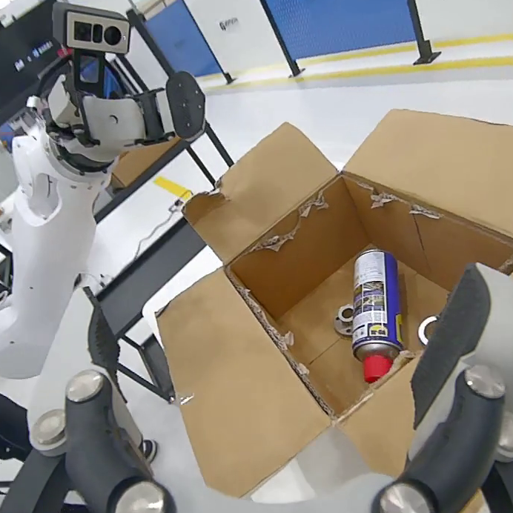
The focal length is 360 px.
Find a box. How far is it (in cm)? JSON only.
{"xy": [416, 171], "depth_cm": 45.7}
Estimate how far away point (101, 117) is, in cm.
32.6
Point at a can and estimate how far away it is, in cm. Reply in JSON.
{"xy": [376, 312], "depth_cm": 46.9}
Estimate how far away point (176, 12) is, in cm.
373.3
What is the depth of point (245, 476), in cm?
29.8
